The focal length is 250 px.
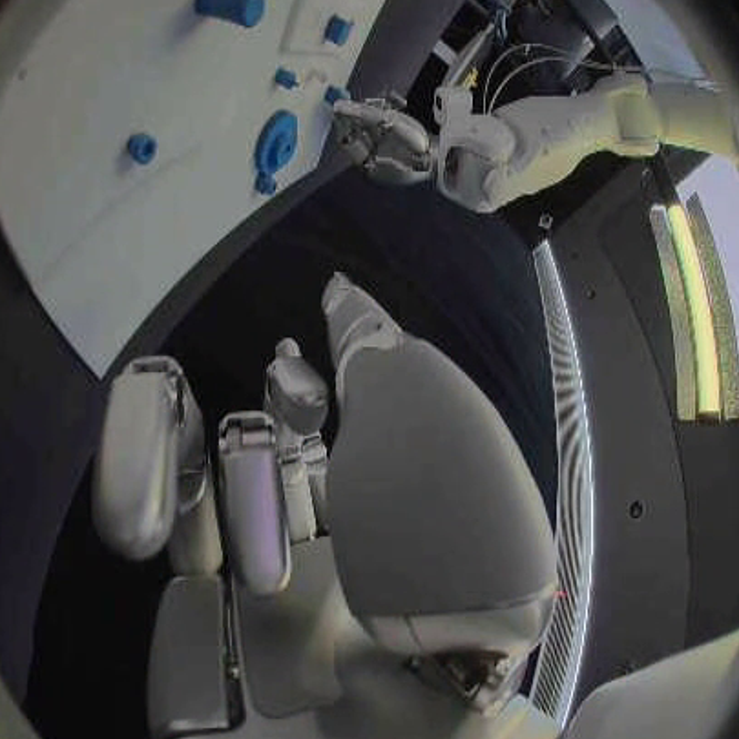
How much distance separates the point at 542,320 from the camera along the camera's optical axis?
182.1cm

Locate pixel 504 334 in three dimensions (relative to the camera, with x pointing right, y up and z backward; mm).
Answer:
(764, 165, -1284)

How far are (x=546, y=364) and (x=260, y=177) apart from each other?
1.945 meters

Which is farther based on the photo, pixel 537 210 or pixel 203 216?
pixel 537 210

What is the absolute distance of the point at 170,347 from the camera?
0.785ft

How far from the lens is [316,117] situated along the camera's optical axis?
0.259 meters

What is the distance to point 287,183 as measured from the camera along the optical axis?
0.309m

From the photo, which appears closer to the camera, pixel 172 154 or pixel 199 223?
pixel 172 154

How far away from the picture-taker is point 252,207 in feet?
0.861

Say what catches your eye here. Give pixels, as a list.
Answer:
- board (90, 172)

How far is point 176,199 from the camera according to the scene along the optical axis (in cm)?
14.1

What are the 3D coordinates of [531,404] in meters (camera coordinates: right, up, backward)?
(0.933, -0.146, -1.241)

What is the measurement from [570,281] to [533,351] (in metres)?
0.985

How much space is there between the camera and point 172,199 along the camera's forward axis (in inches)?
5.38

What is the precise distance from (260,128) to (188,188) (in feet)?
0.288

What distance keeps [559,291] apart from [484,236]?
3.083 ft

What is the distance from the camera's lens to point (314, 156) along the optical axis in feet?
1.076

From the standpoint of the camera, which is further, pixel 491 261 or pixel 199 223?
pixel 491 261
